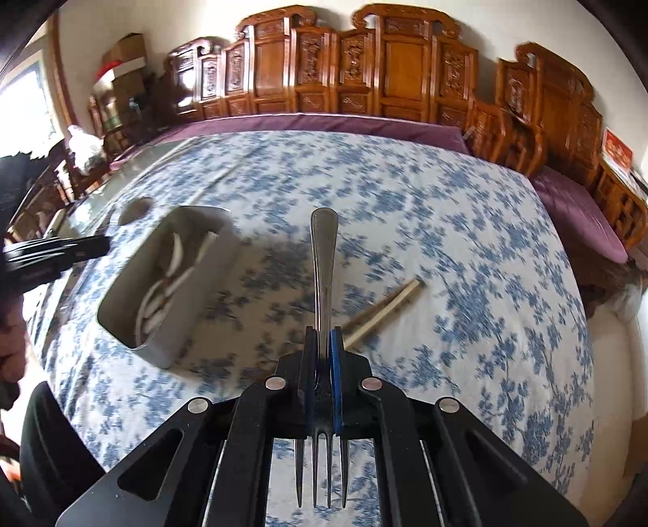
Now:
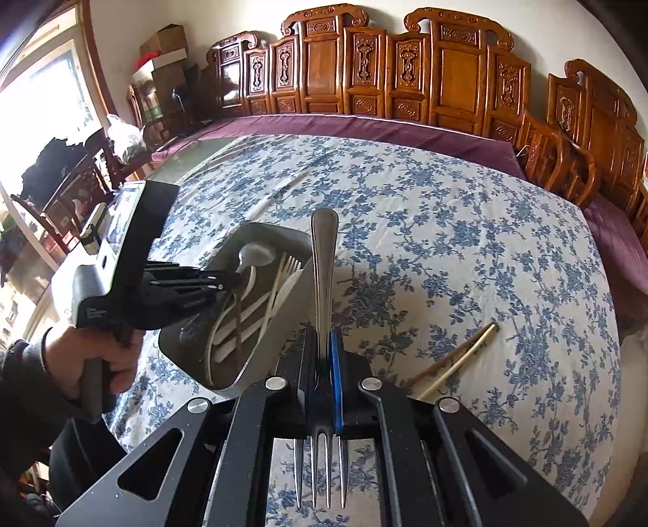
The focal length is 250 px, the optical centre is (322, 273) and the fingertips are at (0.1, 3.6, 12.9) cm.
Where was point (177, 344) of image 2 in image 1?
[114, 322]
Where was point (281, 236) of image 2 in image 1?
[203, 215]
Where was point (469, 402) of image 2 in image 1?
[392, 361]
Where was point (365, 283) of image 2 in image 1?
[280, 251]
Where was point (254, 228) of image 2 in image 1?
[182, 212]
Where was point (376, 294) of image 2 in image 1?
[291, 260]
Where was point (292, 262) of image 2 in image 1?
[212, 237]
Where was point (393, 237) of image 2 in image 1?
[312, 210]
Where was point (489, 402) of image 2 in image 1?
[418, 361]
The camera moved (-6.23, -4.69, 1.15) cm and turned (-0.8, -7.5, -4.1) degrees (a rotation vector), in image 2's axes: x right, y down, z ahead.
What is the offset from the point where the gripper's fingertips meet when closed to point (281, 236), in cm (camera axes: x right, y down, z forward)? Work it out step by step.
In image 1: (203, 215)
Lens distortion: too large to triangulate
Depth by eye ≈ 31.9 cm
Right of the camera ≈ -5.4 cm
Down from the camera ≈ -4.8 cm
Offset = (right, down, depth) - fingertips = (-5.4, -4.8, 31.9) - (0.1, 3.6, 12.9) = (-5.5, -8.4, 19.0) cm
If I closed now, would that point be between the fingertips? no
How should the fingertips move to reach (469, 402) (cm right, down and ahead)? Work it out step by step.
In image 1: (392, 361)
Lens distortion: too large to triangulate
Depth by eye ≈ 19.8 cm
Right of the camera ≈ 15.0 cm
Down from the camera ≈ 13.2 cm
Offset = (right, down, depth) - fingertips = (15.0, 13.2, 19.8) - (0.1, 3.6, 12.9) = (14.9, 9.6, 6.9) cm
If I closed now, would that point be between the fingertips? no
